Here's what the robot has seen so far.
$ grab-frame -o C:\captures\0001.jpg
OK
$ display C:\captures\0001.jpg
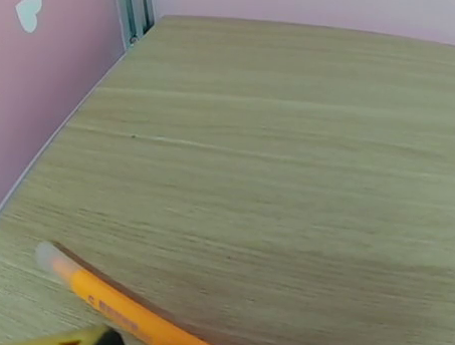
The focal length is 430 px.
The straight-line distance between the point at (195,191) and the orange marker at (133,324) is 10.0 centimetres.
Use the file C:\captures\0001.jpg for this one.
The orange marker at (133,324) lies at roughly 19.6 centimetres from the camera.
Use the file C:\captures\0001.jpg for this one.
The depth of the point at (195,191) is 26.9 centimetres.
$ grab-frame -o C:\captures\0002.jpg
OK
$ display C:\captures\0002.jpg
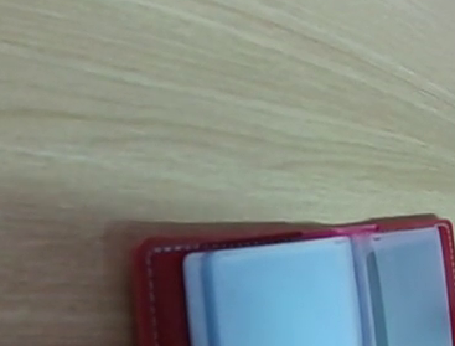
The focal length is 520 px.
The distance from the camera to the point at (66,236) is 11.6 centimetres.
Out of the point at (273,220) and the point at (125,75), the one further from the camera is the point at (273,220).
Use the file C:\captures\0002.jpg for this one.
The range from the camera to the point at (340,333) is 15.3 centimetres.
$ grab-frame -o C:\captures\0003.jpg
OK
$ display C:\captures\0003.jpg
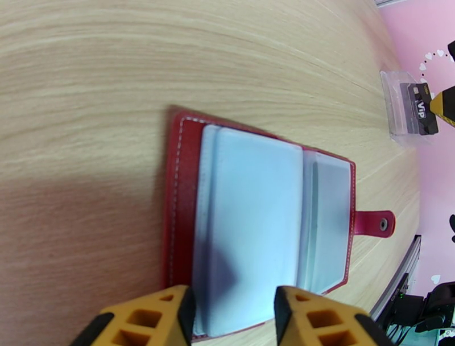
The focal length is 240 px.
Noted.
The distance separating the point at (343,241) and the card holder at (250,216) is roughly 9.9 centimetres.
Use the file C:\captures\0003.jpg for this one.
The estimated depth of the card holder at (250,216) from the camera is 10.6 centimetres.
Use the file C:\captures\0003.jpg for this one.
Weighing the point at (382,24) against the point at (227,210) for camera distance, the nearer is the point at (227,210).
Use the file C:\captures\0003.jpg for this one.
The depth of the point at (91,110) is 7.6 centimetres.
